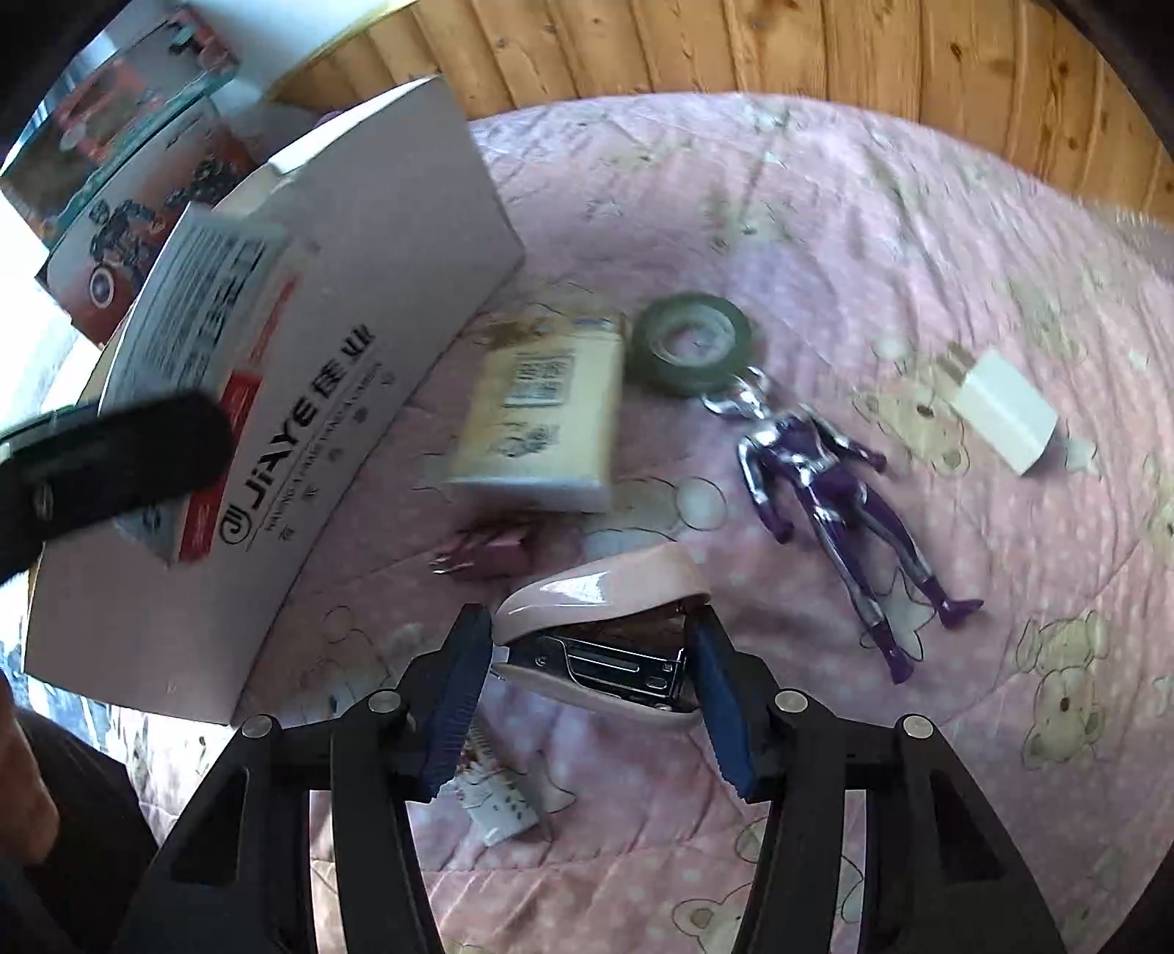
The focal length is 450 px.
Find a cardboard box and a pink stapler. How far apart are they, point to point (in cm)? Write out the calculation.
Cardboard box: pixel (389, 194), depth ≈ 14.3 cm
Pink stapler: pixel (596, 634), depth ≈ 11.2 cm
Gap in the image plane ≈ 18.1 cm
Depth gap = 14.3 − 11.2 = 3.1 cm
Distance = √(gap in the image plane² + depth gap²) = √(18.1² + 3.1²) = 18.4 cm
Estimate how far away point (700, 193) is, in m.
0.219
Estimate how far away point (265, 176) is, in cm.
21.6
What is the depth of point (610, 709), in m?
0.103
